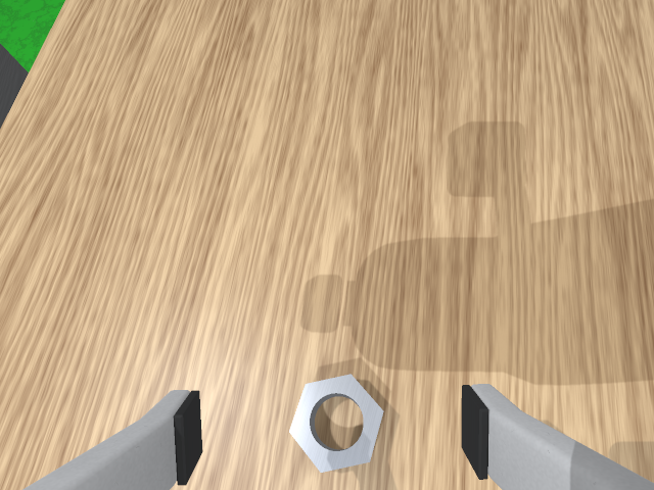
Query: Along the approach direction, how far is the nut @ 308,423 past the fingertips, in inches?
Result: 3.1 in
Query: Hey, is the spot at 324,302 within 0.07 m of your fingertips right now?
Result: No
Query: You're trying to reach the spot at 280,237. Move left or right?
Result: Left
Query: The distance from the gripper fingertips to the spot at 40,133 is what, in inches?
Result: 12.0 in
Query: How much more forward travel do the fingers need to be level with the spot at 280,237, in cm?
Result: 14.8 cm
